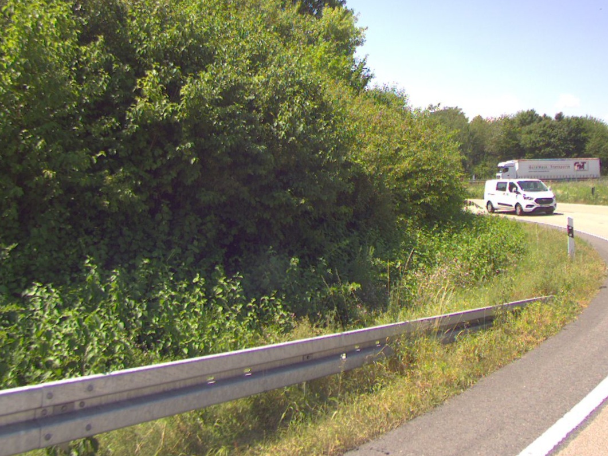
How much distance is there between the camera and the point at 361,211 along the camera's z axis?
11.6m

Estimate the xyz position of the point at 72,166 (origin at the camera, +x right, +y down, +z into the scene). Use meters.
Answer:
(-2.70, -0.69, 6.41)

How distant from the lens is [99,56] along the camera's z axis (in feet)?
22.7

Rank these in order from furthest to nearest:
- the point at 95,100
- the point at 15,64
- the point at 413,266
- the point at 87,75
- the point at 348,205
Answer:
1. the point at 348,205
2. the point at 413,266
3. the point at 95,100
4. the point at 87,75
5. the point at 15,64

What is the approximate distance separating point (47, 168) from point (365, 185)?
6.40 m

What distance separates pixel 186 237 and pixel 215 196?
2.32ft

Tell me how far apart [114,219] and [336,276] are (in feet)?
11.4

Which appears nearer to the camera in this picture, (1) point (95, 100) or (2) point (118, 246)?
(2) point (118, 246)

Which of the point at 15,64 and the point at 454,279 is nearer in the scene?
the point at 15,64

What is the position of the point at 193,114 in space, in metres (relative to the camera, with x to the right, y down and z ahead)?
(-1.48, -1.47, 7.45)

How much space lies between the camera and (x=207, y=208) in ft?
28.3

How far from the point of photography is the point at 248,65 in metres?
9.49

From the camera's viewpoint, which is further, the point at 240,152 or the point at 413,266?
the point at 413,266

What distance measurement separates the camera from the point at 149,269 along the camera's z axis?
7.12 m

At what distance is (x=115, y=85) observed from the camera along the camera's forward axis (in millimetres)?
7775

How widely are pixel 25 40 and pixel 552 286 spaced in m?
8.38

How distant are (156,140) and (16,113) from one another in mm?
1956

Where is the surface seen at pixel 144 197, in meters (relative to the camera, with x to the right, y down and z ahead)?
(-2.33, -0.43, 8.16)

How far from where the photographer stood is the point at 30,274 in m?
6.26

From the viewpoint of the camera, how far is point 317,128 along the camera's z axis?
9.02m

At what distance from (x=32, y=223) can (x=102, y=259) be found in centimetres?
102

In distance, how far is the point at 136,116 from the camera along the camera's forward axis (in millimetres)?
7253

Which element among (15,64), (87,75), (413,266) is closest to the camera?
(15,64)
